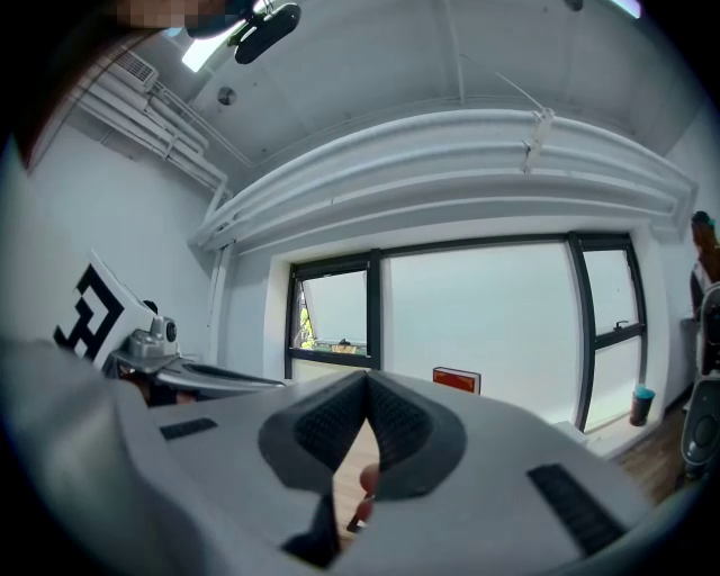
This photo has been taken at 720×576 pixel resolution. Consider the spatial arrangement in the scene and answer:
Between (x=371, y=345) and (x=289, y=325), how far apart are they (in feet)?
2.729

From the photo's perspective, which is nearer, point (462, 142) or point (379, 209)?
point (462, 142)

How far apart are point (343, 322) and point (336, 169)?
124.5 cm

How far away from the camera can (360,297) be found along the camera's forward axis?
4.881 ft

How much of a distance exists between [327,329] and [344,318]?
238 mm

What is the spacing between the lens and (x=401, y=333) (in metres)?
1.251

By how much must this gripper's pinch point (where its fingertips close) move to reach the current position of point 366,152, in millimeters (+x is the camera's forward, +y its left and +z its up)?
(592, -11, 703)

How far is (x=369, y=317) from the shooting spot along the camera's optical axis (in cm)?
125.8

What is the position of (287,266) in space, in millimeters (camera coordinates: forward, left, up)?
(1609, 785, 200)

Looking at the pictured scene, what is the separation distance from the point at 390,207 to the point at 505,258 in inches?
37.38

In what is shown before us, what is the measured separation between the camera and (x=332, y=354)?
1336 millimetres

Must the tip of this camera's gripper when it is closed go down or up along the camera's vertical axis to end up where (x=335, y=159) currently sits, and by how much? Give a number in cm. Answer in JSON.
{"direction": "up", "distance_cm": 69.1}

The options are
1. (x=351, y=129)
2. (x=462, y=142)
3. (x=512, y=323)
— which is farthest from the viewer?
(x=351, y=129)

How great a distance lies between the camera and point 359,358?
123.9 cm

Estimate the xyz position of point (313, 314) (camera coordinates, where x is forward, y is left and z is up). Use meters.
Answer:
(1.728, 0.550, -0.303)

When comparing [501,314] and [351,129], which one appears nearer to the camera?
[501,314]

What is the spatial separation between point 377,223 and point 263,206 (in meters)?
0.853

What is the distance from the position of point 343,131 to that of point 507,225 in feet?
5.945

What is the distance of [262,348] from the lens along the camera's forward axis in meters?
1.252

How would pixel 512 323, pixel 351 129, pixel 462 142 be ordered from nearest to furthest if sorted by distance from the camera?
1. pixel 462 142
2. pixel 512 323
3. pixel 351 129

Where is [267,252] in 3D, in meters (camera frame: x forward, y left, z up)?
(1.498, 0.956, 0.325)

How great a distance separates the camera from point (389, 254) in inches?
53.74

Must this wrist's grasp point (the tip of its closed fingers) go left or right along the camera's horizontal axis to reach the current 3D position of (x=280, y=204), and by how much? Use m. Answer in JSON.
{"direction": "left", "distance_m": 0.599}

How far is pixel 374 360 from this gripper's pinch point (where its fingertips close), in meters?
1.191

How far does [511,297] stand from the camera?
1002 millimetres

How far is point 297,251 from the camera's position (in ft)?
4.474

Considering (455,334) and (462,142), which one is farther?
(455,334)
